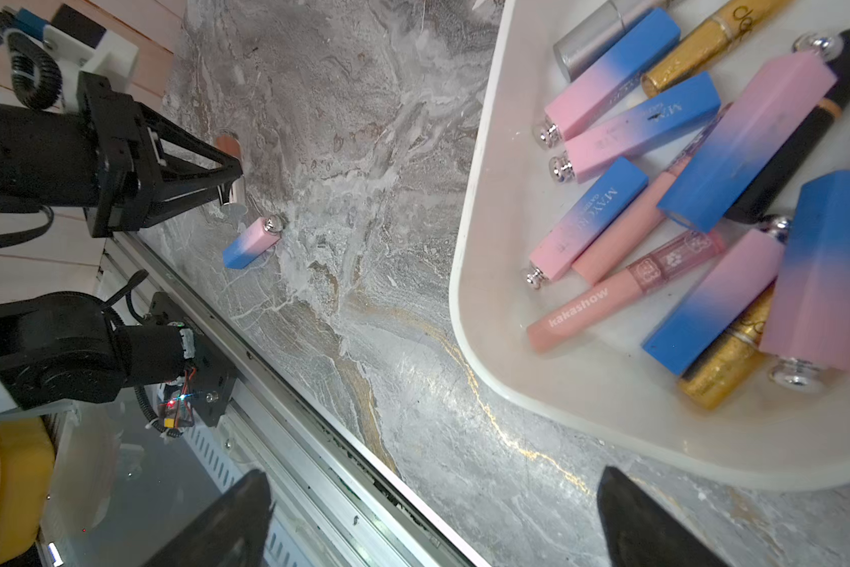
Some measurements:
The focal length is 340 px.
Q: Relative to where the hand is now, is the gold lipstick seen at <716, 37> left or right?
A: Right, I think.
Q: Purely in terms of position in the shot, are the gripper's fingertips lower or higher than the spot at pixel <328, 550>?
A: In the shot, the gripper's fingertips appear higher than the spot at pixel <328, 550>.
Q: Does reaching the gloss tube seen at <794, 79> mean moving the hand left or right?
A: Pretty sure it's right.
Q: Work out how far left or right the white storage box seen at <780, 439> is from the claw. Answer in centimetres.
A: 13.1 centimetres right, more or less.
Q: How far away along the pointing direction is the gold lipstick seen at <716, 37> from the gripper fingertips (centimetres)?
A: Approximately 14.4 centimetres.
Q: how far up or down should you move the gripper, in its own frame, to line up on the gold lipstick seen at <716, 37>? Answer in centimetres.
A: You'd move 12.0 centimetres up.
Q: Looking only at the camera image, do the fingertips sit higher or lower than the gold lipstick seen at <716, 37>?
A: In the camera image, the fingertips appear lower than the gold lipstick seen at <716, 37>.
